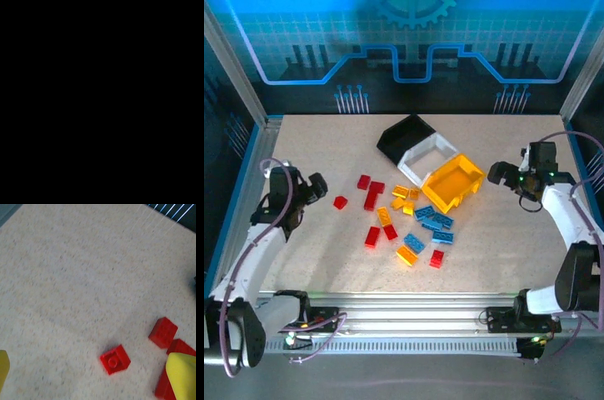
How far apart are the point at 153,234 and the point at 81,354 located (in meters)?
0.334

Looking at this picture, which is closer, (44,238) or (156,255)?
(44,238)

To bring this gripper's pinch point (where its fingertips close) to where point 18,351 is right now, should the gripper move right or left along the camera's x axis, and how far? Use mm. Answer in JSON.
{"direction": "left", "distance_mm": 106}

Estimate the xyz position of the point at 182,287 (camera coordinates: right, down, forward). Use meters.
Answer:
(0.187, -0.031, 0.365)

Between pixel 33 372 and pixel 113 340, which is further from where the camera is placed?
pixel 113 340

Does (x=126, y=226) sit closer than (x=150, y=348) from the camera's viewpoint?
No

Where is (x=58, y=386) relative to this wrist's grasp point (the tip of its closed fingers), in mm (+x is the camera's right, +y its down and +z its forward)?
(-49, 85, 125)

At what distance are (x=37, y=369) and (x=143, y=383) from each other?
0.167 m

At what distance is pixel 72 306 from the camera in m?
0.266

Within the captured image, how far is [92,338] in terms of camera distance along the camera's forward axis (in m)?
0.258

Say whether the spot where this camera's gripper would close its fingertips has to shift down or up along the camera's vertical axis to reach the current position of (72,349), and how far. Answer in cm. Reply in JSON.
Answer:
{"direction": "down", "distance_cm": 3.9}

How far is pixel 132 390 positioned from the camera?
0.250m

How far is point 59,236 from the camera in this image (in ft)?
1.011

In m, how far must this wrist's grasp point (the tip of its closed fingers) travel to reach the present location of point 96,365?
0.165

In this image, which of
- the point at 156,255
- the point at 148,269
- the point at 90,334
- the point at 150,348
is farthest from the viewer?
the point at 156,255

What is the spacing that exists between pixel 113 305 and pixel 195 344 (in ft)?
0.588

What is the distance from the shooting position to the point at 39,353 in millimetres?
224

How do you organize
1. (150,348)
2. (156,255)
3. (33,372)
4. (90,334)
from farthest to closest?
(156,255) → (150,348) → (90,334) → (33,372)

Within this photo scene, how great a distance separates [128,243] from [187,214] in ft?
0.688

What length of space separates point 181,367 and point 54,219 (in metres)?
0.340

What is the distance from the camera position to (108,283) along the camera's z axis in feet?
1.003

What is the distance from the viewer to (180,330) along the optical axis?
1.055 ft

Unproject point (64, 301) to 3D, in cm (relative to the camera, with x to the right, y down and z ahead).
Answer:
(-5.7, -0.1, 26.4)

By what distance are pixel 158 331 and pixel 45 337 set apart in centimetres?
18.9

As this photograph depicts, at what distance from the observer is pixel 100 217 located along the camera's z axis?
36.3 centimetres

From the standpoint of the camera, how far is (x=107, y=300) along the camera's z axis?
292 millimetres

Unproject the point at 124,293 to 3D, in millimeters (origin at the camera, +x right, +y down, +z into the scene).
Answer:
(50, -17, 310)
